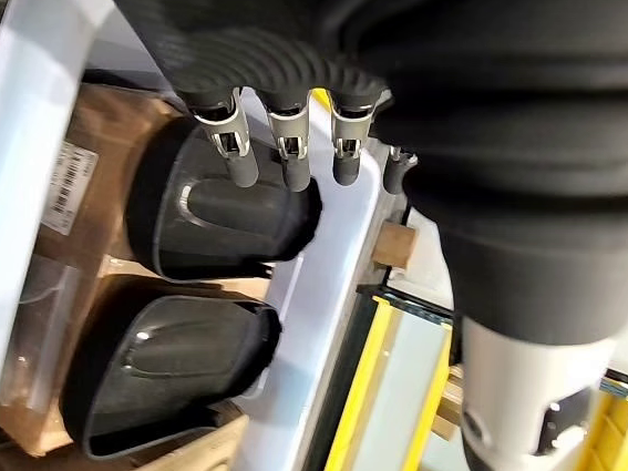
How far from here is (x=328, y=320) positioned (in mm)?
510

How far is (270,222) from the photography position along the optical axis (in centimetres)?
44.0

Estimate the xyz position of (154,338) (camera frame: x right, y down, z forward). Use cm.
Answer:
(-15.0, 9.7, 32.1)

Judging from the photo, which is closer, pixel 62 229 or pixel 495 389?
pixel 495 389

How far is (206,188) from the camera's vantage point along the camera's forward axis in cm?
33.9

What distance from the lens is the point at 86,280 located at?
27.7cm

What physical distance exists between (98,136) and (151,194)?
0.083 metres

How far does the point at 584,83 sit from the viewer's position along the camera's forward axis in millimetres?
44

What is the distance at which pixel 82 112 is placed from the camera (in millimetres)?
303

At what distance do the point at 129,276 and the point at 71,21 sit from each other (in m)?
0.192

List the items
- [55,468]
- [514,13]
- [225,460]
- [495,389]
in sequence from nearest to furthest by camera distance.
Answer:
[514,13]
[495,389]
[55,468]
[225,460]

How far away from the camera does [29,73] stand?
0.512 ft

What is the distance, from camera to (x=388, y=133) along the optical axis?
69mm

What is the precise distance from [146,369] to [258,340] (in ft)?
0.553

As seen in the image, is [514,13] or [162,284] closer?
[514,13]

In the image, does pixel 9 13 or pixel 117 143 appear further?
pixel 117 143

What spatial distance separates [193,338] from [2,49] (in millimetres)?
286

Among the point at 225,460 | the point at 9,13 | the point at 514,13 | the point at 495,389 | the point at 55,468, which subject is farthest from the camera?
the point at 225,460

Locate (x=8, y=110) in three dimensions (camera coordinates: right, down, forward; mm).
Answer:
(-135, -55, 157)

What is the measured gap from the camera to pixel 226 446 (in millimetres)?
419

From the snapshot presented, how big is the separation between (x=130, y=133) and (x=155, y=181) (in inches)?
2.09

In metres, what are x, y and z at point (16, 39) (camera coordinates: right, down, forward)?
(-0.126, -0.083, 0.151)

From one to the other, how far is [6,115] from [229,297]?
0.891 feet
